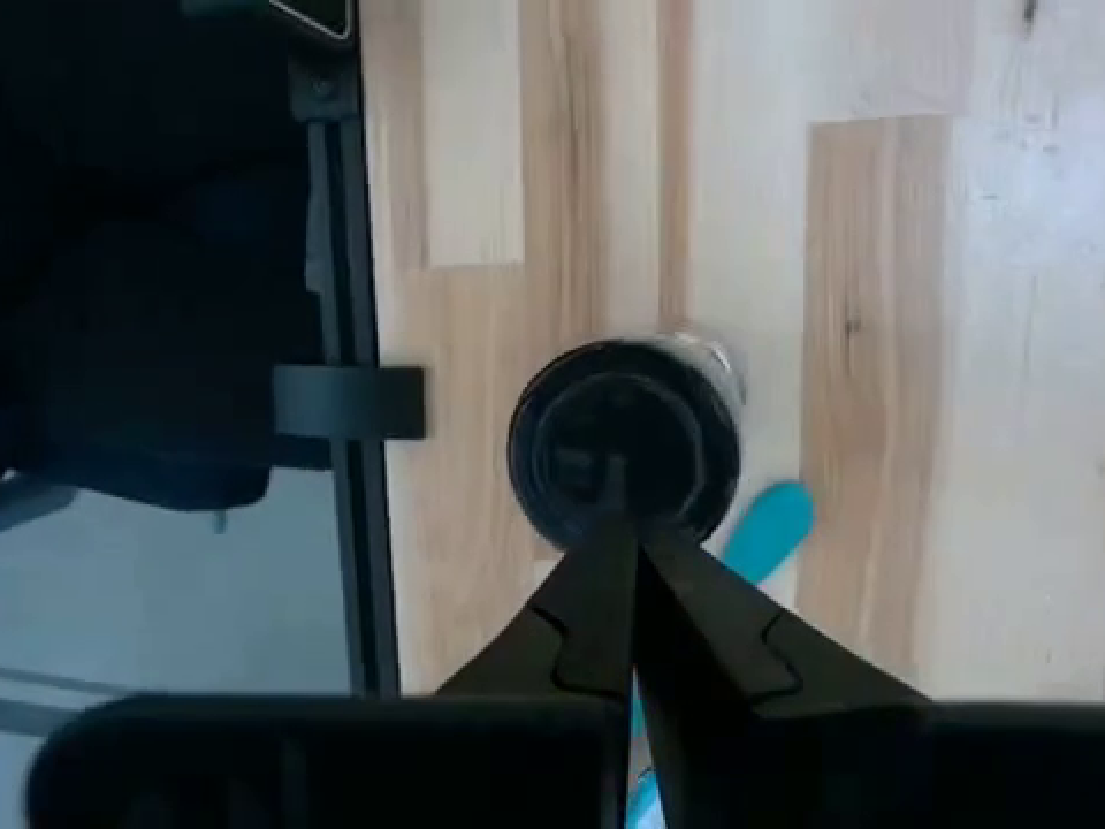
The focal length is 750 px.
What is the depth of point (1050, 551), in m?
0.219
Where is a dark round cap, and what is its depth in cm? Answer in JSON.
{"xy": [622, 436], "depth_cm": 13.7}
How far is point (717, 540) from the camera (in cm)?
24.2
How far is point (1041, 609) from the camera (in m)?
0.222
